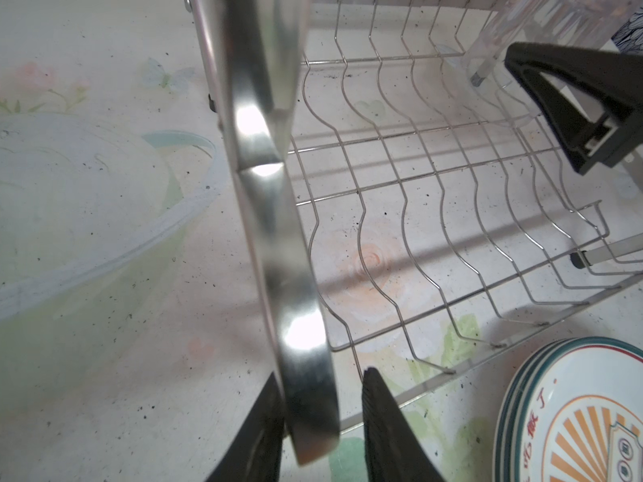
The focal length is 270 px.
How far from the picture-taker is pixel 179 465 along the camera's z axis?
0.161 metres

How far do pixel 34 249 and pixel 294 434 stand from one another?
0.216m

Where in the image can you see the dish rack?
(284, 233)

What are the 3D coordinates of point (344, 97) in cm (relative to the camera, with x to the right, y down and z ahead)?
(2.4, -13.8, 27.3)

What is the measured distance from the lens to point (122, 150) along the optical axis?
0.696 feet

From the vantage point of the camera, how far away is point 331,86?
0.275 metres

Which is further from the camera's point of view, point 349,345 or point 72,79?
point 72,79

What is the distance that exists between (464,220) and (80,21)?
391mm

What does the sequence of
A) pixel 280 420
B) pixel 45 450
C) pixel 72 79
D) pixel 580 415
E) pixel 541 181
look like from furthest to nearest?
pixel 541 181 > pixel 72 79 > pixel 580 415 > pixel 45 450 > pixel 280 420

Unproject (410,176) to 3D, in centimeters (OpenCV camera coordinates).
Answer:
(8.6, -5.9, 25.7)

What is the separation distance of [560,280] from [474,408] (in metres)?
0.133

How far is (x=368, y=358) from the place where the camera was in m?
0.201

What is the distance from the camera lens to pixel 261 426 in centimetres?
7.1

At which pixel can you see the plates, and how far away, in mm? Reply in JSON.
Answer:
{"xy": [602, 400], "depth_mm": 208}

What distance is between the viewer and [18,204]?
0.185 metres

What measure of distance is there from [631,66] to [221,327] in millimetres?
248

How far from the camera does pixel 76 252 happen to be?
0.184m

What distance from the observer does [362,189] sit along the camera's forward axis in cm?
24.1

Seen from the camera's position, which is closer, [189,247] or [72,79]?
[189,247]
